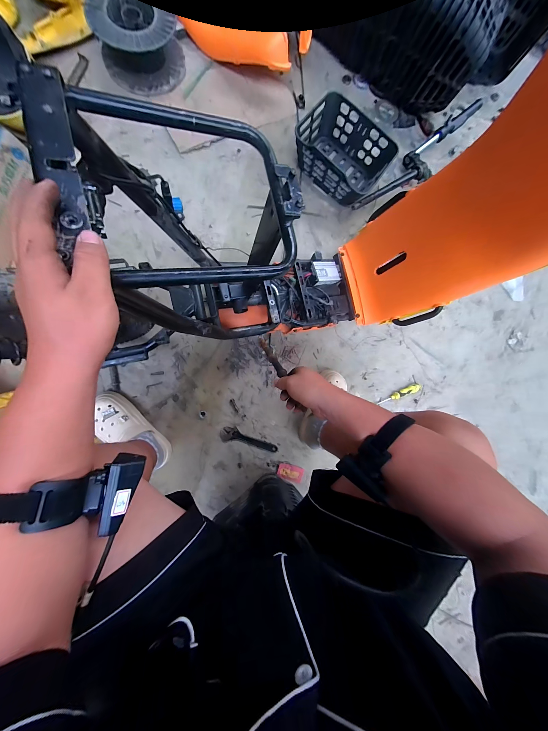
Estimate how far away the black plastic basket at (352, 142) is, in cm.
83.5
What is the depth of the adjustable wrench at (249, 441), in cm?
77.2
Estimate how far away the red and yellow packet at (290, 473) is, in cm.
78.9
